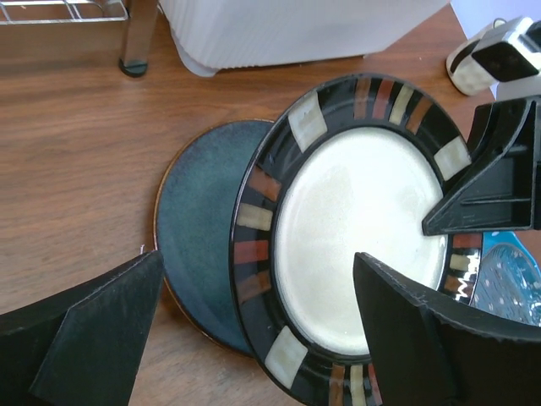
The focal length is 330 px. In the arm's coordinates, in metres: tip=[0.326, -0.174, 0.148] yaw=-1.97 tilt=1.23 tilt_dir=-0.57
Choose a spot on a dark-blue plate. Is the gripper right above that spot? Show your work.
Dark-blue plate: pixel (199, 244)
Going straight down, the gripper lands at: (238, 268)
Error right in the image ≈ 0.002 m
Error up in the image ≈ 0.032 m
Image right, in the arm's axes = (cos(yaw), sin(yaw)) = (cos(-1.97), sin(-1.97)) = (-0.389, -0.921)
Image up, in the arm's axes = (-sin(yaw), cos(yaw)) = (0.921, -0.389)
Move = error right * image right + error up * image up = 0.002 * (-0.389, -0.921) + 0.032 * (0.921, -0.389) = (0.029, -0.014) m
New position = tip + move = (0.326, -0.174) + (0.029, -0.014) = (0.355, -0.188) m
Distance to move = sqrt(0.029^2 + (-0.014)^2) = 0.032 m
Lined up (within 0.02 m)? 0.032 >= 0.02, so no
